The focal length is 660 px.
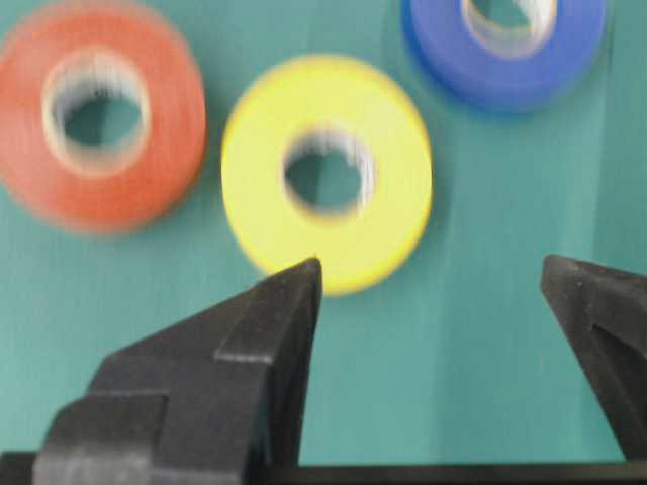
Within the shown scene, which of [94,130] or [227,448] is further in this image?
[94,130]

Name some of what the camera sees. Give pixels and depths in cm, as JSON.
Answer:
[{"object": "red roll", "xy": [167, 140], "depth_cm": 23.0}, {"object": "yellow roll", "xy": [399, 177], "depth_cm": 23.5}]

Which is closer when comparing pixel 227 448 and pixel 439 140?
pixel 227 448

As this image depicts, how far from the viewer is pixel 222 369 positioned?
0.283ft

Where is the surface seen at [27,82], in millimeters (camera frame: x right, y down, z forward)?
(-101, -59, 227)

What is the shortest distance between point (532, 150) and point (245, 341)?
19.6 centimetres

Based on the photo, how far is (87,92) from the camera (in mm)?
245

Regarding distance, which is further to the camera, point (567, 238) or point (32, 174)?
point (567, 238)

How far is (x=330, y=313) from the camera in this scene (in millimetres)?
246

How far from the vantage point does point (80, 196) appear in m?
0.225

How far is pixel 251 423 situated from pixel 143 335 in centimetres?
17.4

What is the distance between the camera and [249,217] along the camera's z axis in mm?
228

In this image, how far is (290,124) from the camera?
233 mm

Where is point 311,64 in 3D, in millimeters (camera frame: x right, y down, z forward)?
(-3, -73, 255)

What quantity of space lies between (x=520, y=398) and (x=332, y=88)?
135mm

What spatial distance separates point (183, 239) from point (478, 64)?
127 millimetres

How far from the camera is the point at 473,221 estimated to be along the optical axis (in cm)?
25.4

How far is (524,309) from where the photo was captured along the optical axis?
0.252 m
